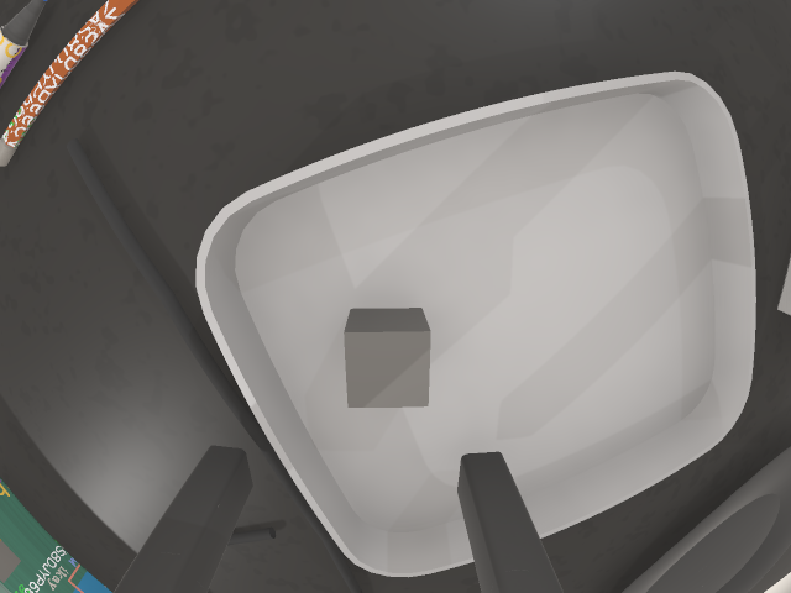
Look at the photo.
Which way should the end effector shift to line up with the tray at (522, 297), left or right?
right
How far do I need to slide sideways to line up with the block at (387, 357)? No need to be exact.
1 cm right
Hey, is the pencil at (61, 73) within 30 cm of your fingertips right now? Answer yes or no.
yes
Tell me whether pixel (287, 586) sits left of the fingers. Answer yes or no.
yes
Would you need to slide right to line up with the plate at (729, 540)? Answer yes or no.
yes
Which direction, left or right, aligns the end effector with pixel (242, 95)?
left
